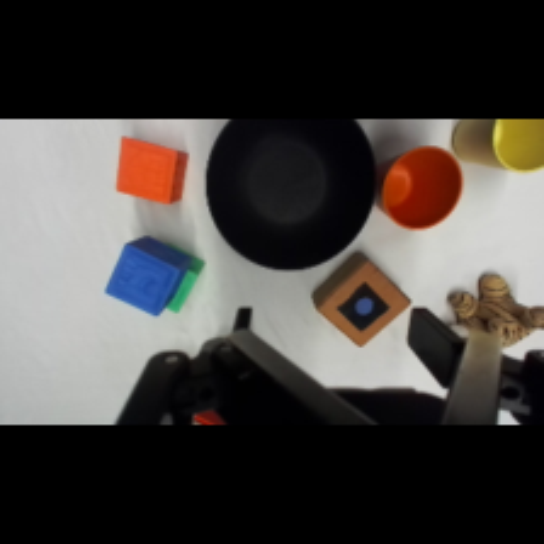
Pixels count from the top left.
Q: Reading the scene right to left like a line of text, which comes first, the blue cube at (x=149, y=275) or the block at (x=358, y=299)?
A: the block
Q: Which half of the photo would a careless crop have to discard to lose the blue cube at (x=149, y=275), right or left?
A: left
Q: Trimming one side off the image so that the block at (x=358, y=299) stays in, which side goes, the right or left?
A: left
